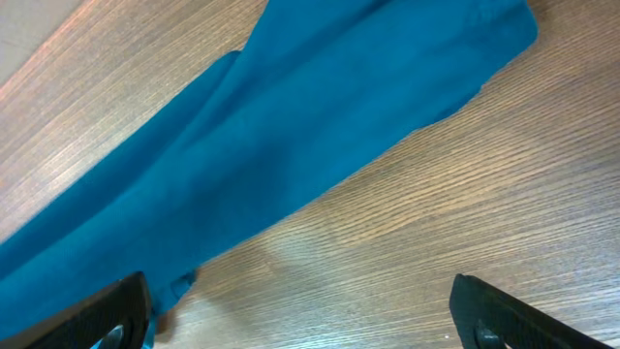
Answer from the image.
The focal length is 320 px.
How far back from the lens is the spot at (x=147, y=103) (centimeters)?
34.9 cm.
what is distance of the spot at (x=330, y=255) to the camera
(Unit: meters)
0.282 m.
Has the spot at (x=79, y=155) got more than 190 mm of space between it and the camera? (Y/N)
Y.
